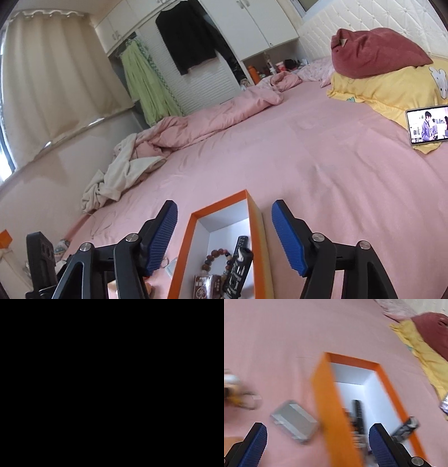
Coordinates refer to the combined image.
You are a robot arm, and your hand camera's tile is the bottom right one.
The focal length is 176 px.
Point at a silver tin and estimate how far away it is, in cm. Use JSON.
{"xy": [293, 425], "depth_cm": 21.9}
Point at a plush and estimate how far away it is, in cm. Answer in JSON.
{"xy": [228, 381], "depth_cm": 20.6}
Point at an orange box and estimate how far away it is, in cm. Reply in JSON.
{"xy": [329, 418], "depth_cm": 24.5}
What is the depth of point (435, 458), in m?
0.319
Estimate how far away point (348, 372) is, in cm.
33.4
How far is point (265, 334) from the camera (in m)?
0.355
